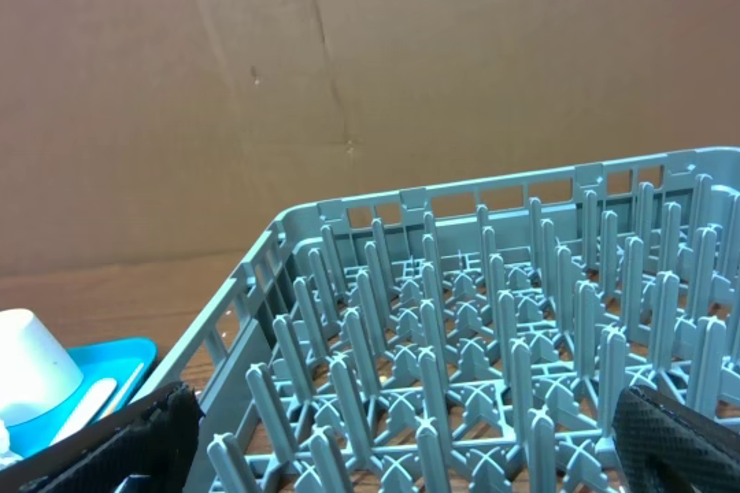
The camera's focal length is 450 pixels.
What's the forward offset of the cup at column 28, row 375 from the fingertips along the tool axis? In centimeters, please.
22.8
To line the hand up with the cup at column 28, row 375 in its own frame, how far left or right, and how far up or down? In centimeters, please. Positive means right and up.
-33.1, -19.2
